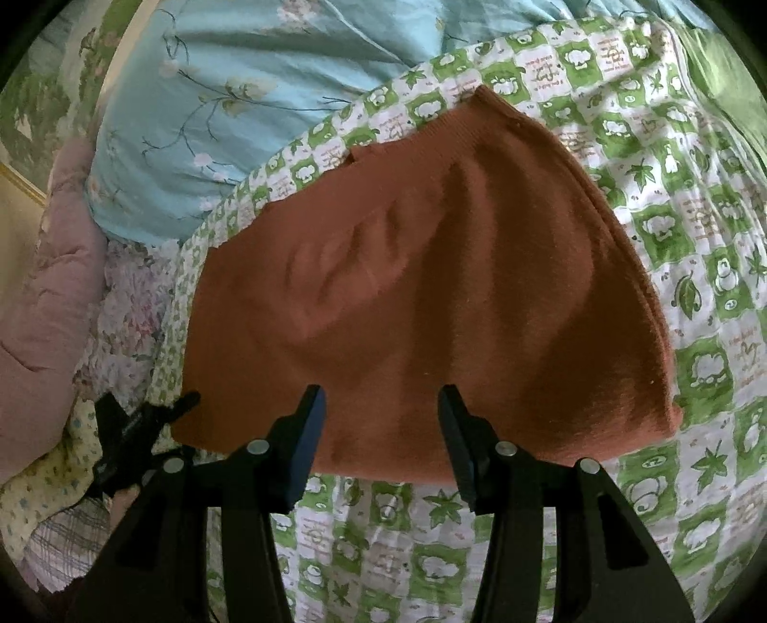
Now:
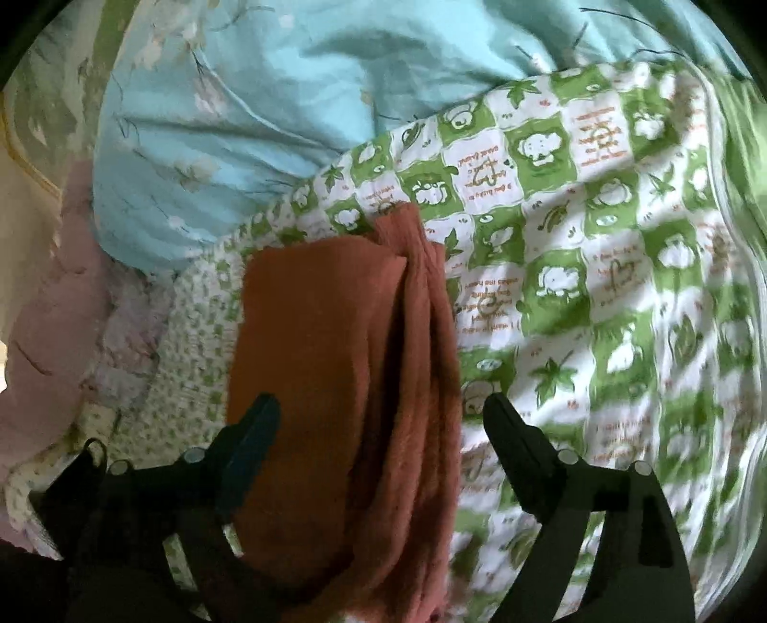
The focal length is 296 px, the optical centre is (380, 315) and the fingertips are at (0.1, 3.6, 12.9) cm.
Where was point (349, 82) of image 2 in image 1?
[430, 10]
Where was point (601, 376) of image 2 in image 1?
[665, 174]
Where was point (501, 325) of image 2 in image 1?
[590, 153]
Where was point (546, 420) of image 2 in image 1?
[648, 200]
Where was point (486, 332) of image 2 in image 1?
[582, 159]
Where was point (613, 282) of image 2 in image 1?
[646, 129]
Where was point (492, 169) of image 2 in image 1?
[549, 69]
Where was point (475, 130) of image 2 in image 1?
[535, 45]
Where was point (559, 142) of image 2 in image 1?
[589, 56]
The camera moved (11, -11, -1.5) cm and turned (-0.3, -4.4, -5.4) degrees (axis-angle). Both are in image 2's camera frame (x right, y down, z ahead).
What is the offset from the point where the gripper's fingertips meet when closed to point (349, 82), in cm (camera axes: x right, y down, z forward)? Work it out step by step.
Match in image 1: (430, 10)
Lens distortion: too large to triangulate
Depth by eye ≈ 16.7 cm
Right of the camera ≈ -2.3 cm
Down from the camera ≈ -17.2 cm
From the fingertips = (right, down, depth) - fingertips = (-2.3, -17.2, 16.7) - (0.1, 3.6, 12.9) = (-2.4, -20.8, 3.8) cm
Between the fingers? no
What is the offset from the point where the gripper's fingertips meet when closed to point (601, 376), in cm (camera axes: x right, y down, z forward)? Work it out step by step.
Match in image 1: (665, 174)
Lens distortion: too large to triangulate
Depth by eye ≈ 11.1 cm
Right of the camera ≈ 10.6 cm
Down from the camera ≈ 2.9 cm
From the fingertips = (right, down, depth) - fingertips = (10.6, 2.9, 11.1) - (0.1, 3.6, 12.9) = (10.5, -0.7, -1.8) cm
Between the fingers? no
